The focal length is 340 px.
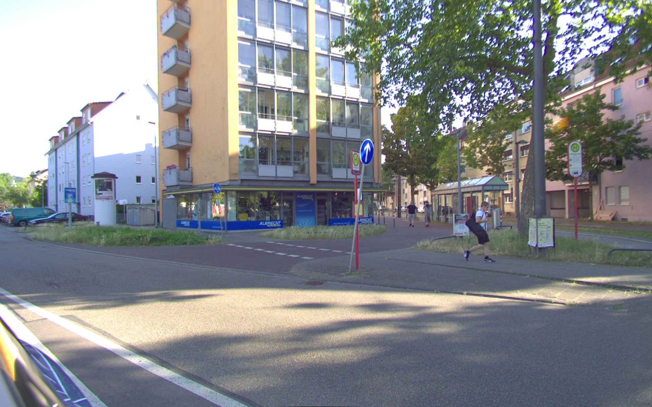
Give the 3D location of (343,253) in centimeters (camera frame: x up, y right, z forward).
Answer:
(-179, 82, 1225)

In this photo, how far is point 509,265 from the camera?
910cm

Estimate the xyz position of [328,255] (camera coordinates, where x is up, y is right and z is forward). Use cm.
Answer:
(-179, 26, 1168)

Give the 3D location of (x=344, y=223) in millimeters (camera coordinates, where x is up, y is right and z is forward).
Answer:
(-1438, 1703, 24160)

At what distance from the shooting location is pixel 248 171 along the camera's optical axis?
2071 centimetres

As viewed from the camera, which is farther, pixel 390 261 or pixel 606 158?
pixel 606 158

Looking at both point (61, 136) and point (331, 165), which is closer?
point (331, 165)

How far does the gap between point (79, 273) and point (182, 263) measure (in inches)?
99.7

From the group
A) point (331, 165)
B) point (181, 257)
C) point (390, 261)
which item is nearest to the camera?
point (390, 261)

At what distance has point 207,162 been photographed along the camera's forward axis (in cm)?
2252

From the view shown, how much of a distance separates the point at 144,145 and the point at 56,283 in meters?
44.2

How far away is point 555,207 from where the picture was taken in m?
38.3

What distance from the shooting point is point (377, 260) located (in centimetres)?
1040

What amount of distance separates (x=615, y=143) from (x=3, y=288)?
3600 centimetres

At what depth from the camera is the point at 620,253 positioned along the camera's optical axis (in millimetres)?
9359

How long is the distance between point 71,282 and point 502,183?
21019mm

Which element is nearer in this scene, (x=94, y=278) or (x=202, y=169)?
(x=94, y=278)

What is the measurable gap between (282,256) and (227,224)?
9.95 meters

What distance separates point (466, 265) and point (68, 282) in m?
9.58

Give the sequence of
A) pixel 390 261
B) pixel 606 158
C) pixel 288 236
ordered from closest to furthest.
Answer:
pixel 390 261
pixel 288 236
pixel 606 158

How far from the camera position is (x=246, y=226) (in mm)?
21140

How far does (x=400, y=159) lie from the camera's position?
31.8 m

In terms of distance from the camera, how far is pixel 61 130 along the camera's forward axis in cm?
5600
